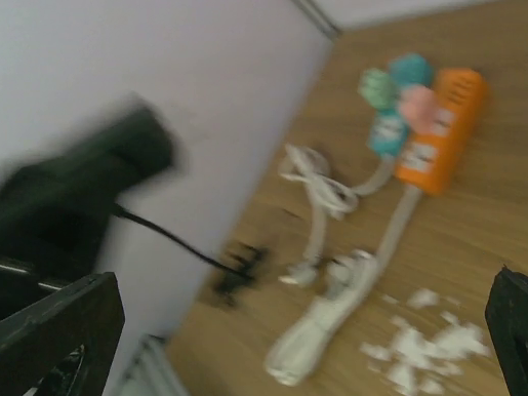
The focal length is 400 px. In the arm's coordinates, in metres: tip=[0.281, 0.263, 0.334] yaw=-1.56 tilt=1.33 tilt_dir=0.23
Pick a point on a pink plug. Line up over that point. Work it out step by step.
Pink plug: pixel (417, 105)
Spot straight below the gripper: below the image
Error right in the image ≈ -0.030 m
Error up in the image ≈ 0.326 m
Image right, in the arm's axes = (cos(yaw), sin(yaw)) = (cos(-1.56), sin(-1.56)) = (0.011, -1.000)
Image up, in the arm's axes = (-sin(yaw), cos(yaw)) = (1.000, 0.011)
Move = error right × image right + error up × image up = -0.030 × (0.011, -1.000) + 0.326 × (1.000, 0.011) = (0.326, 0.034) m
New position = tip + move = (0.281, 0.263) + (0.326, 0.034) = (0.607, 0.297) m
Length of the move = √(0.326² + 0.034²) = 0.328 m
Lined up to begin with (within 0.02 m)? 0.328 ≥ 0.02, so no
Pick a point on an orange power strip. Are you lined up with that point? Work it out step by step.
Orange power strip: pixel (431, 155)
Spot straight below the gripper: below the image
Error right in the image ≈ -0.047 m
Error up in the image ≈ 0.287 m
Image right, in the arm's axes = (cos(yaw), sin(yaw)) = (cos(-1.56), sin(-1.56)) = (0.011, -1.000)
Image up, in the arm's axes = (-sin(yaw), cos(yaw)) = (1.000, 0.011)
Move = error right × image right + error up × image up = -0.047 × (0.011, -1.000) + 0.287 × (1.000, 0.011) = (0.286, 0.050) m
New position = tip + move = (0.281, 0.263) + (0.286, 0.050) = (0.567, 0.313) m
Length of the move = √(0.286² + 0.050²) = 0.290 m
Lined up (within 0.02 m)? 0.290 ≥ 0.02, so no
